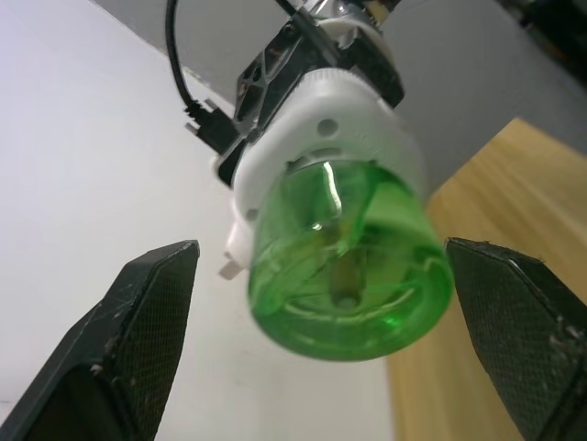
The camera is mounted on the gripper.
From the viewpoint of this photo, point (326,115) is 3.9 in away.
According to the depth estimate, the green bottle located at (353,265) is 3.3 in from the camera.
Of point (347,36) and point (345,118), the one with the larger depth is point (347,36).
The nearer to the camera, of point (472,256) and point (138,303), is point (138,303).
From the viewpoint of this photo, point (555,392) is 2.4 in away.
